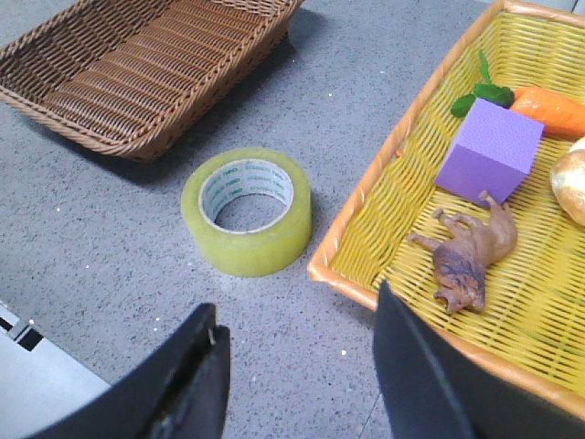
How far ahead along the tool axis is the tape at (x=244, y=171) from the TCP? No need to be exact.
31 centimetres

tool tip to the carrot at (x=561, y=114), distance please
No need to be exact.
41 centimetres

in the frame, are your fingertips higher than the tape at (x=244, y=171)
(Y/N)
N

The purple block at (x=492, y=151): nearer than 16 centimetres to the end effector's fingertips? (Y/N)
N

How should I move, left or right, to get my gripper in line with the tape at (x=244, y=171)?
left

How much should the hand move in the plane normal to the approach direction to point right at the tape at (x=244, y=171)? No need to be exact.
5 centimetres to the left, 4 centimetres down

